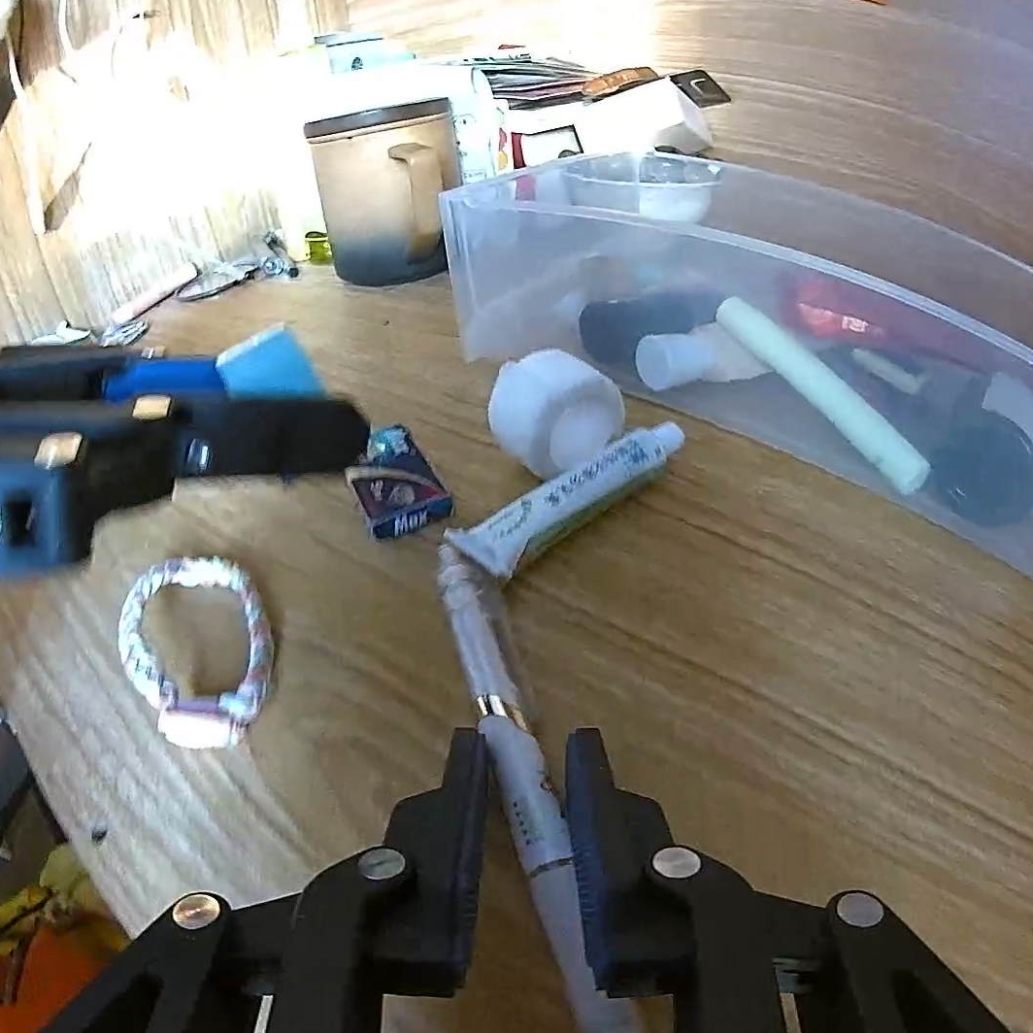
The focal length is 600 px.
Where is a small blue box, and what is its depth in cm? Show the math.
Location: (397, 489)
Edge pixels: (357, 498), (430, 466)
Apparent size = √((430 − 357)² + (498 − 466)²) = 80 px
Physical size ≈ 2.6 cm
Depth = focal length × physical size ÷ apparent size = 600 × 2.6 ÷ 80 = 19.5 cm
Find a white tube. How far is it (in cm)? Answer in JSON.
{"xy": [878, 441], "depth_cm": 16.4}
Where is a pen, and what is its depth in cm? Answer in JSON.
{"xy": [473, 603], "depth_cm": 14.4}
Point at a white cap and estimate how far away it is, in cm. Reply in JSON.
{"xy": [667, 362], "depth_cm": 19.7}
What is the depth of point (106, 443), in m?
0.079
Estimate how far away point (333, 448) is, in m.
0.123
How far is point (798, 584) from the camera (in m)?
0.158
